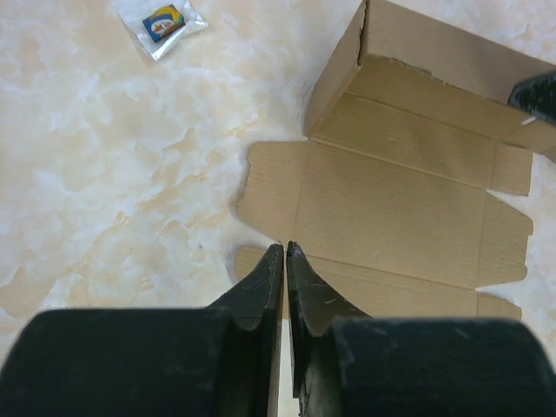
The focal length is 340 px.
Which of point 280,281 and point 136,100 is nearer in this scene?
point 280,281

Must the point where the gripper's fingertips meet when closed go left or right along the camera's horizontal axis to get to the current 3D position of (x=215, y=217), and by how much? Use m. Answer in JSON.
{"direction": "left", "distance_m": 0.051}

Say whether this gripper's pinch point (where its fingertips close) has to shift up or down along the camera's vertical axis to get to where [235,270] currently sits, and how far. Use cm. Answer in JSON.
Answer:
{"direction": "down", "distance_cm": 2.6}

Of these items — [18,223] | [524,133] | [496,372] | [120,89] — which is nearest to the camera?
[496,372]

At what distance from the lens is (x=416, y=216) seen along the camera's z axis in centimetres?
28.8

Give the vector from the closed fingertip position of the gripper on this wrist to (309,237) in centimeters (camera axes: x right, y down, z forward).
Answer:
(2.0, 0.3, 11.7)

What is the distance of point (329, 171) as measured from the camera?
27.7 centimetres

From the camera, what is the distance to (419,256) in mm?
285

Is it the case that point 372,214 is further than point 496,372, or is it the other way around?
point 372,214

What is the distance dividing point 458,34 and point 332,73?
8.0cm

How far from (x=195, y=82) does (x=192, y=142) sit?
0.157 feet

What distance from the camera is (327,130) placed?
0.919 feet

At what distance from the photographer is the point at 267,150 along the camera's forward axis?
268mm

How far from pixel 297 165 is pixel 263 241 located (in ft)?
0.216

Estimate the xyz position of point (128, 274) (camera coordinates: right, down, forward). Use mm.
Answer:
(-109, 46, 237)

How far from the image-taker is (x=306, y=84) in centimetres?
28.1

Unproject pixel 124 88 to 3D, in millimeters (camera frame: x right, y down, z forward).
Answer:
(-117, -90, 250)

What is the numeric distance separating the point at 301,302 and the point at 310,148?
206 millimetres

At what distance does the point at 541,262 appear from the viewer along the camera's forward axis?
12.30 inches

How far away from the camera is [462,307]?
289 mm

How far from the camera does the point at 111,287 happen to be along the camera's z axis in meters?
0.234

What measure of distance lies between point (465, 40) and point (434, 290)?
19.0cm

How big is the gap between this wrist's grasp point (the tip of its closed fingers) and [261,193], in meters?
0.119

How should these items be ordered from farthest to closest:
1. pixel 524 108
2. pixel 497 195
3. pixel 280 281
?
pixel 497 195 → pixel 524 108 → pixel 280 281

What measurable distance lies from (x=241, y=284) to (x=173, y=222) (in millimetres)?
165

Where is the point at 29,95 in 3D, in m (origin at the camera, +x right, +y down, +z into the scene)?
(-0.177, -0.080, 0.236)

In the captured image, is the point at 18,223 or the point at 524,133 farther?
the point at 524,133
